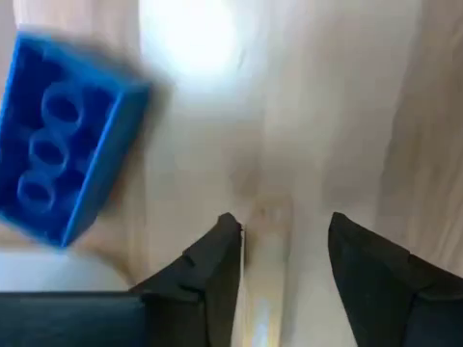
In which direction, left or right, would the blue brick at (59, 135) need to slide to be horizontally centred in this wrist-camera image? right
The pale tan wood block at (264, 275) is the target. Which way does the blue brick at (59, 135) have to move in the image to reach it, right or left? right
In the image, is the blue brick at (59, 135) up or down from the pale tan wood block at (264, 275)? up
